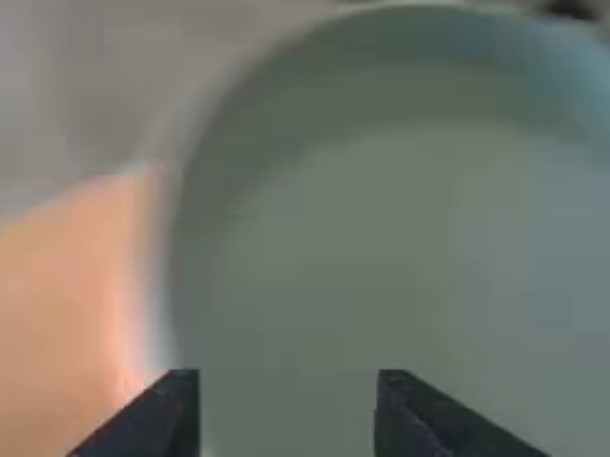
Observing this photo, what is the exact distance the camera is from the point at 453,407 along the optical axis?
3.67 inches

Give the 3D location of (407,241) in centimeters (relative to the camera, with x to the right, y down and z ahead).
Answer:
(2.6, 0.4, 20.9)

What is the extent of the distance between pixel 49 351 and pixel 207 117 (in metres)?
0.069

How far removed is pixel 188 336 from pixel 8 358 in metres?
0.047

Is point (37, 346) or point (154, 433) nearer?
point (154, 433)

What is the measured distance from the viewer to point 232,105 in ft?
0.658

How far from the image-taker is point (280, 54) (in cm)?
21.0

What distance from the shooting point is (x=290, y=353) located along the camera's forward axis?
0.609ft

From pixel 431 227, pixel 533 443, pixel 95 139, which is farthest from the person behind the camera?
pixel 95 139

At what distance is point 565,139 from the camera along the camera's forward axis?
0.239m

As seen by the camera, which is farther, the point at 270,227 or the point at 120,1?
the point at 120,1

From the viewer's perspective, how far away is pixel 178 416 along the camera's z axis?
0.085 m

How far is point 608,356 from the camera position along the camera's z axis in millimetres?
203

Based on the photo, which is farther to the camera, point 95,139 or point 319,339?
point 95,139

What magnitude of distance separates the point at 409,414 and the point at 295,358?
0.316ft

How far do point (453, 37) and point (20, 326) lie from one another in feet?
0.476

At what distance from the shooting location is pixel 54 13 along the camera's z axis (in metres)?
1.626

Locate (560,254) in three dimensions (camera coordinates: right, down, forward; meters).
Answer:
(0.067, 0.007, 0.217)

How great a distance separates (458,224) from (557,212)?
0.100ft

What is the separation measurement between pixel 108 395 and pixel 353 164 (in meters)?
0.089

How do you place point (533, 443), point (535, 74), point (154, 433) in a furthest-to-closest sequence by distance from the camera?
point (535, 74)
point (533, 443)
point (154, 433)

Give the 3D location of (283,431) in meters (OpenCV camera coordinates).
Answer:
(-0.005, 0.045, 0.174)

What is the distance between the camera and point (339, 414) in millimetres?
183
